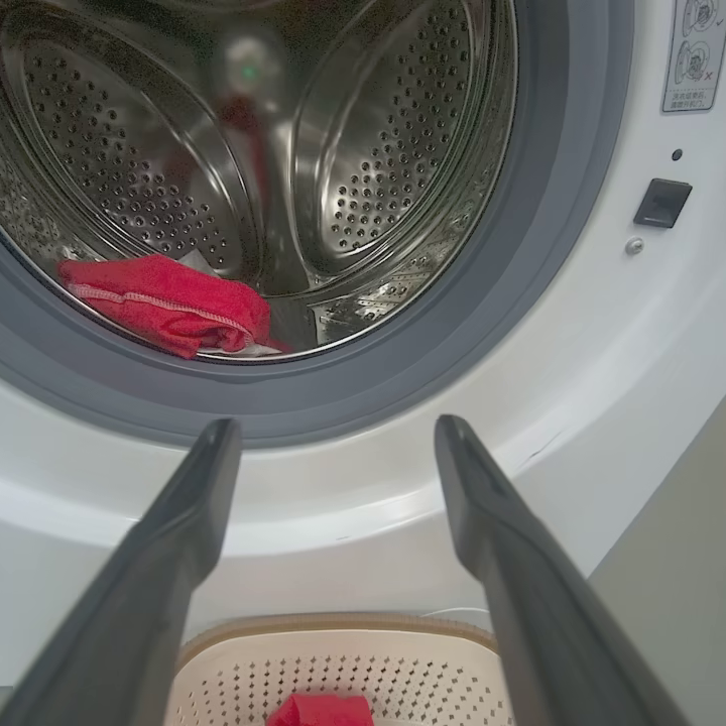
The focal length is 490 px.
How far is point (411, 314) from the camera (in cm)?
29.4
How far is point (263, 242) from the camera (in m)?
0.561
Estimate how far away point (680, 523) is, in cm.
69.5
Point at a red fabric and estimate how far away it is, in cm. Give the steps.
Location: (195, 311)
Opposite edges: (151, 342), (178, 262)
Size in pixels = √((178 - 151)² + (342 - 262)²) = 84 px
Real size ≈ 5.3 cm
Depth = focal length × real size / size in pixels = 490 × 5.3 / 84 = 30.9 cm
